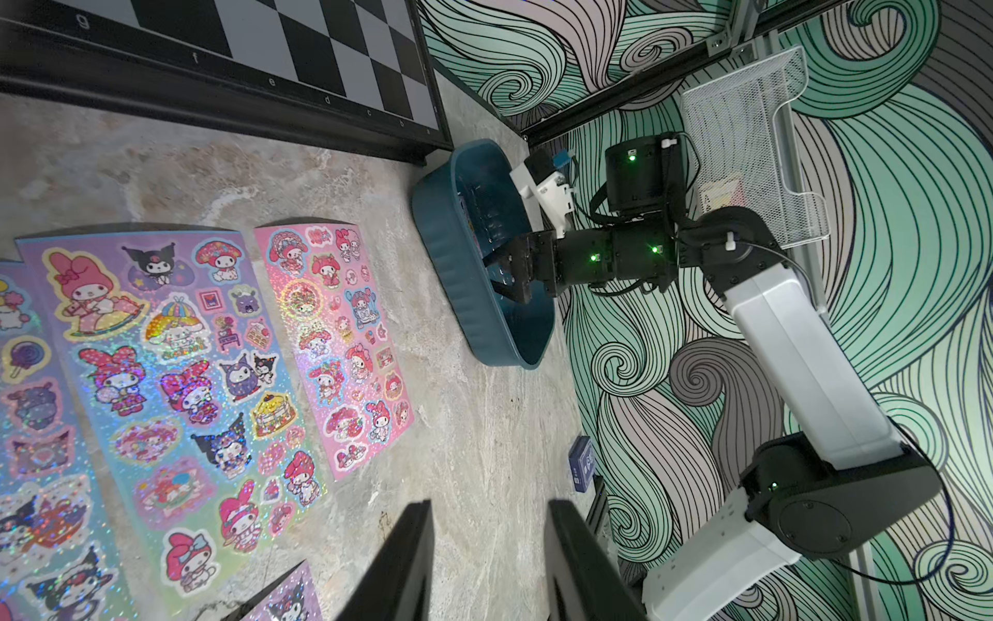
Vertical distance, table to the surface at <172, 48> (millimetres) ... 40
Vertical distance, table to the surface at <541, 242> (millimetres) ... 110
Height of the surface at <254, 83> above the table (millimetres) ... 41
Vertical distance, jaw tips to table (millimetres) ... 179
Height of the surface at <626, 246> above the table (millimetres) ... 189
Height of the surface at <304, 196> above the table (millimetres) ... 0
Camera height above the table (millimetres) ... 235
